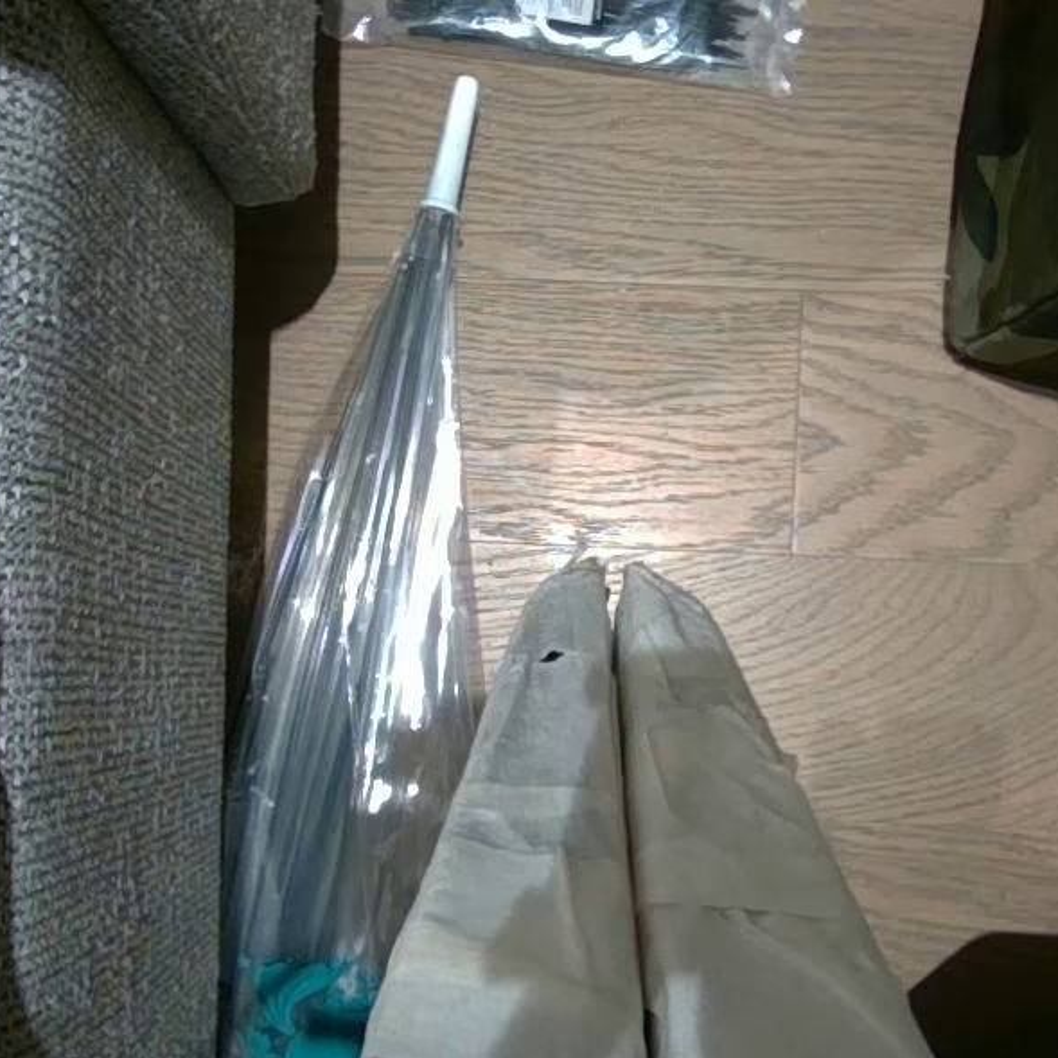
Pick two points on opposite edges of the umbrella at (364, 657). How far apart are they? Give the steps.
Actual size ≈ 10.2 cm
Edges: (256, 637), (469, 678)
Size in pixels = √((469 − 256)² + (678 − 637)²) = 217 px
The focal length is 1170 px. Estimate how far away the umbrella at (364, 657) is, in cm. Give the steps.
Depth = focal length × actual size ÷ size in pixels = 1170 × 10.2 ÷ 217 = 55.0 cm
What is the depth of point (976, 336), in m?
0.54
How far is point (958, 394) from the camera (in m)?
0.58
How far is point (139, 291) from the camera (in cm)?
34.9
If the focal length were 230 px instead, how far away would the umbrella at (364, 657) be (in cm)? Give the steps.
Depth = focal length × actual size ÷ size in pixels = 230 × 10.2 ÷ 217 = 10.8 cm
